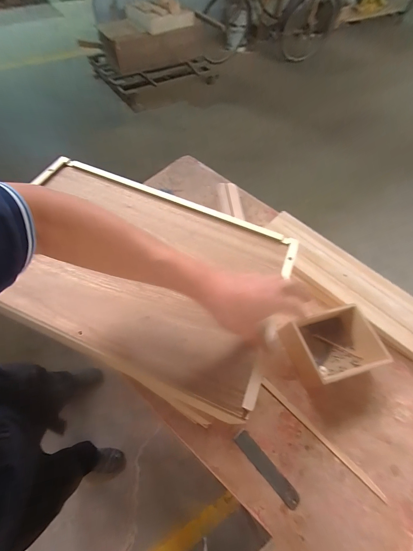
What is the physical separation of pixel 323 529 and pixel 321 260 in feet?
2.263

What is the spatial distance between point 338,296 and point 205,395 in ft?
1.977

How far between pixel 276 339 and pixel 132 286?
0.468 metres

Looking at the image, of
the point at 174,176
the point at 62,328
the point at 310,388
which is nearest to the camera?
the point at 62,328

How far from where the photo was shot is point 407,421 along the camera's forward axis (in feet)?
2.213

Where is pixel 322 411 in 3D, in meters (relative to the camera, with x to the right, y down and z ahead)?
(0.296, 0.354, 0.654)

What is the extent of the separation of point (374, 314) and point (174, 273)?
2.406 feet

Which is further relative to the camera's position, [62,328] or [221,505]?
[221,505]

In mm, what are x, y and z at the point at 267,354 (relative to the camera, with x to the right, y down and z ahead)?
(163, 219, 689)

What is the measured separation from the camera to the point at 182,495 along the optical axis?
1141 mm

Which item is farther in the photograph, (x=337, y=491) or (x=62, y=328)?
(x=337, y=491)

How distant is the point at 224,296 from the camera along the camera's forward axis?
1.012ft

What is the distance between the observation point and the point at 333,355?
729 millimetres

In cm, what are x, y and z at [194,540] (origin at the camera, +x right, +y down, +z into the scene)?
(-5.7, 119.1, 102.8)

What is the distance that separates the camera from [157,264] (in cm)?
30.2

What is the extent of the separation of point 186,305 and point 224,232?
18.7 cm

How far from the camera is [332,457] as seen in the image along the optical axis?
59.8 cm

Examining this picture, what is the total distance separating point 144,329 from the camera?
390 millimetres

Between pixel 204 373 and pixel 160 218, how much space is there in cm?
32.6

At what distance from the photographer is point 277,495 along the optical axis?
540mm

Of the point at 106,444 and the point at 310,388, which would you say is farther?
the point at 106,444

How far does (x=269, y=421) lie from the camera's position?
0.615 m

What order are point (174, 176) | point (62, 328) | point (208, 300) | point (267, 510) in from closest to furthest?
1. point (208, 300)
2. point (62, 328)
3. point (267, 510)
4. point (174, 176)
